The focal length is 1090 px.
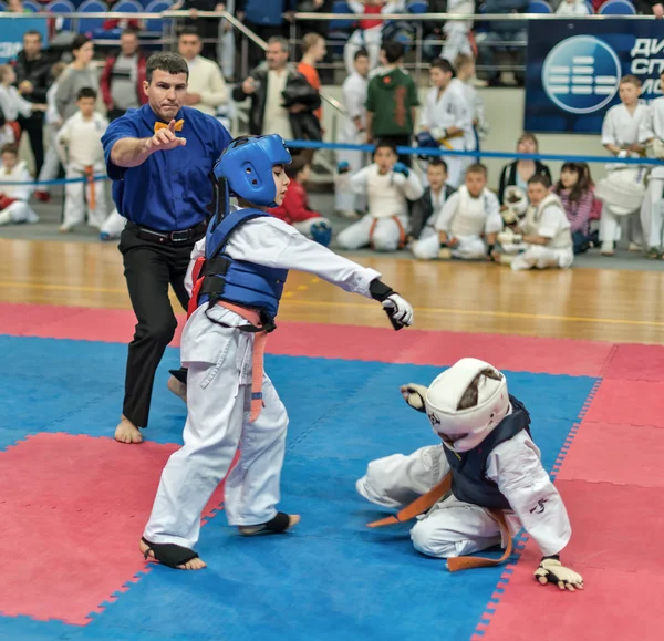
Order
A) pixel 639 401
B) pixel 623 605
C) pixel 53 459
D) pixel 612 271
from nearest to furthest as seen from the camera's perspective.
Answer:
pixel 623 605, pixel 53 459, pixel 639 401, pixel 612 271

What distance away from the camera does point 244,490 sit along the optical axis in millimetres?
4465

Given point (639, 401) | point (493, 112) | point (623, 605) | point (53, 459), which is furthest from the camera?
point (493, 112)

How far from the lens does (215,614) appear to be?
3.76m

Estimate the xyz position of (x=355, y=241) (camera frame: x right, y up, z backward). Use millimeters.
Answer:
(263, 869, -12031)

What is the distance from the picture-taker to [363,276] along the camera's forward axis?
3.99 m

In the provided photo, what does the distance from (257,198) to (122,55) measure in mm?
10620

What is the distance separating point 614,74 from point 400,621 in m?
9.54

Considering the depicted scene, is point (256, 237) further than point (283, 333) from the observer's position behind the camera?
No

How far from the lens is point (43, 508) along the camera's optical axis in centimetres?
474

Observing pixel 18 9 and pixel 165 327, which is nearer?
pixel 165 327

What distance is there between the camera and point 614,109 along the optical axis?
38.4ft

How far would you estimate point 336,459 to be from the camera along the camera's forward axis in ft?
17.7

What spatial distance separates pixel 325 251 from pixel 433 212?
26.3 feet

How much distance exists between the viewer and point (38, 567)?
4145 millimetres

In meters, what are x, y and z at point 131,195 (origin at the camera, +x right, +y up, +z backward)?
(-1.04, 0.65, -5.65)

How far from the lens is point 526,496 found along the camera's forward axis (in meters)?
4.01

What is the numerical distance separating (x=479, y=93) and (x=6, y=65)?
6.31 meters

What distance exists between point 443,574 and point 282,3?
11393 mm

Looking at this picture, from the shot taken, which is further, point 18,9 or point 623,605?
point 18,9

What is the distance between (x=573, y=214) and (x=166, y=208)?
6986 millimetres

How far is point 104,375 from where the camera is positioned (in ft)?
22.7

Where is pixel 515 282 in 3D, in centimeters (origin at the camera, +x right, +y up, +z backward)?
(173, 35, -1025)
